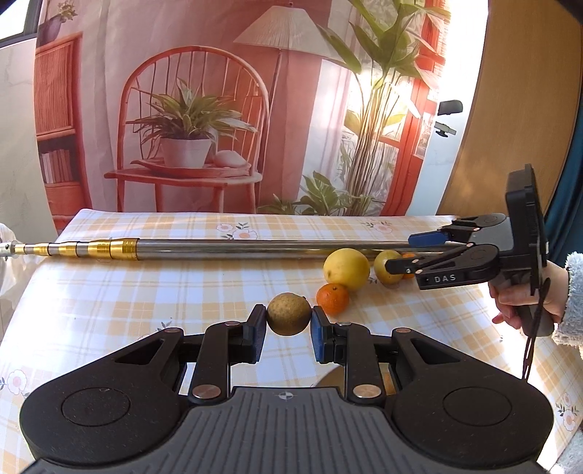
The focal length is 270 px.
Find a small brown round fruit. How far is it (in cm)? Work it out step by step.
Location: (288, 310)
Endpoints: (267, 314), (311, 314)
Apparent size = 311 - 267 = 44 px
Real size ~ 2.2 cm
Distance = focal length * real size / apparent size = 270 * 2.2 / 44 = 13.5 cm
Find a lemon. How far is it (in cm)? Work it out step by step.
Location: (347, 267)
Endpoints: (325, 260), (369, 275)
Apparent size = sqrt((369 - 325)**2 + (275 - 260)**2) = 46 px
Real size ~ 5.9 cm
Distance = focal length * real size / apparent size = 270 * 5.9 / 46 = 34.6 cm
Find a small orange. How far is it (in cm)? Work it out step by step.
Location: (332, 296)
Endpoints: (323, 286), (343, 310)
Apparent size = sqrt((343 - 323)**2 + (310 - 286)**2) = 31 px
Real size ~ 3.7 cm
Distance = focal length * real size / apparent size = 270 * 3.7 / 31 = 32.2 cm
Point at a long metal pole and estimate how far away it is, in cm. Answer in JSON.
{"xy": [116, 249], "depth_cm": 31.7}
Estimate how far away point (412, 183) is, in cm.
81.6
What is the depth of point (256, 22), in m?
0.50
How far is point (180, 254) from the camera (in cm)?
34.1
